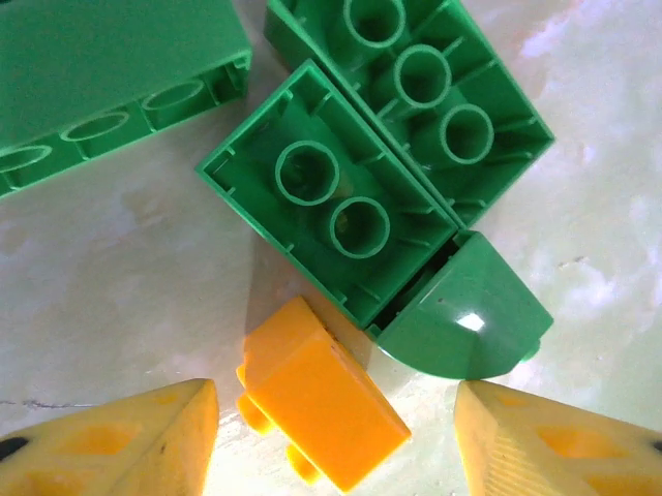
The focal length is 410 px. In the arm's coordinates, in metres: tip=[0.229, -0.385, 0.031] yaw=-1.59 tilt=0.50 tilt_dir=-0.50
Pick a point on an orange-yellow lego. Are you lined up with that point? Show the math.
Orange-yellow lego: pixel (321, 408)
Going straight down, the gripper lands at: (335, 374)
Error right in the image ~ -0.006 m
Error up in the image ~ 0.000 m
Image right, in the arm's axes = (cos(yaw), sin(yaw)) = (cos(-1.59), sin(-1.59)) = (-0.019, -1.000)
Image up, in the arm's axes = (-sin(yaw), cos(yaw)) = (1.000, -0.019)
Move = error right * image right + error up * image up = -0.006 * (-0.019, -1.000) + 0.000 * (1.000, -0.019) = (0.000, 0.006) m
Target = tip + move = (0.229, -0.385) + (0.000, 0.006) = (0.229, -0.379) m
Length of the move = sqrt(0.000**2 + 0.006**2) = 0.006 m
Lined up (within 0.02 m)? 0.006 < 0.02, so yes
